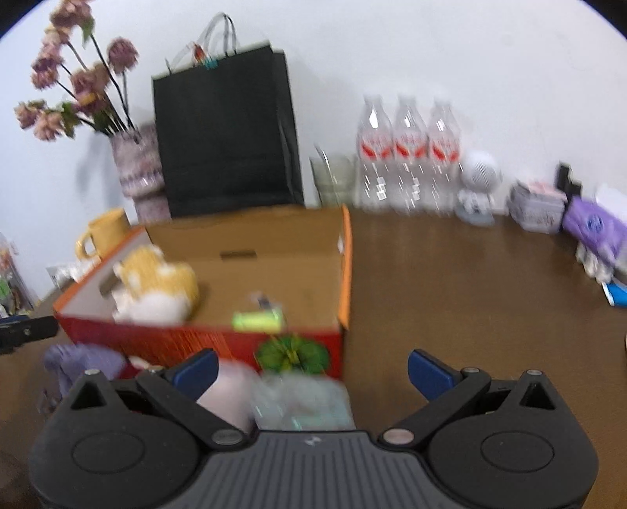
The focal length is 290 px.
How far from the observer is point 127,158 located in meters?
0.464

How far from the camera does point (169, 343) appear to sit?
223 mm

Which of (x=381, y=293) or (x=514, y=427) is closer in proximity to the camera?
(x=514, y=427)

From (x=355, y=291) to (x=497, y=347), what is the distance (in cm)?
17.7

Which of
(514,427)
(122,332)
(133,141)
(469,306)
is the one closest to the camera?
(514,427)

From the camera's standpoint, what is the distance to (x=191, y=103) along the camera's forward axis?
411 millimetres

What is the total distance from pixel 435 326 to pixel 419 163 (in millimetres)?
325

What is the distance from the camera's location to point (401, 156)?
1.531 ft

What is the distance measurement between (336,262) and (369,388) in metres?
0.204

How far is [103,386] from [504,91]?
67.1cm

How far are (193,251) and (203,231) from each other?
43 millimetres

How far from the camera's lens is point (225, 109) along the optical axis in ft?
1.349

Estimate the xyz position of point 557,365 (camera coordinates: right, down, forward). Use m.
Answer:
(0.248, 0.084, 0.211)

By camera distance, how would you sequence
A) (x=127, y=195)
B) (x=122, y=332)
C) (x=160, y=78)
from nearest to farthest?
(x=122, y=332), (x=160, y=78), (x=127, y=195)

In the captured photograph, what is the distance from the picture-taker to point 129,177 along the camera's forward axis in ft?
1.596

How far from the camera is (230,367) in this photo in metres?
0.213

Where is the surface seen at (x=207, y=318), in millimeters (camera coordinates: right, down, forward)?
(-125, 41, 325)

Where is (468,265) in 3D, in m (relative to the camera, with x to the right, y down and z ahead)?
(0.216, -0.025, 0.370)

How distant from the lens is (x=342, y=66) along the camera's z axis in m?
0.430

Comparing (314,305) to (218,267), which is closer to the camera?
(314,305)

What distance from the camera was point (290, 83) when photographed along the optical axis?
1.522 ft

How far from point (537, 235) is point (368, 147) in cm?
36.9
